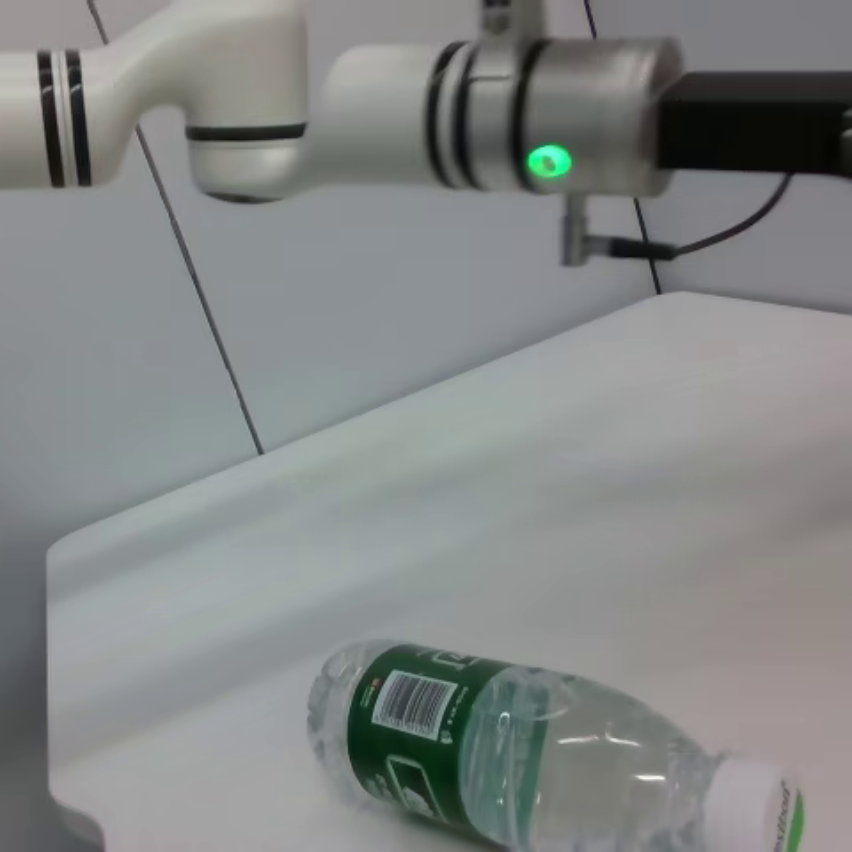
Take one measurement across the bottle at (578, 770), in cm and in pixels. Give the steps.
Real span ~ 17.9 cm
Opposite edges: (307, 717), (803, 814)
Apparent span = sqrt((803 - 307)**2 + (814 - 717)**2) = 505 px
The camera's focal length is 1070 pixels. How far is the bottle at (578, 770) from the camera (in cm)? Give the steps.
Distance = focal length * real span / apparent span = 1070 * 17.9 / 505 = 37.9 cm
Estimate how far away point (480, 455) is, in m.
0.757
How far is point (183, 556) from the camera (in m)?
0.762
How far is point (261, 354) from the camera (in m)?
0.918
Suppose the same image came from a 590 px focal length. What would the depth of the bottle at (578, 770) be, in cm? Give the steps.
Distance = focal length * real span / apparent span = 590 * 17.9 / 505 = 20.9 cm
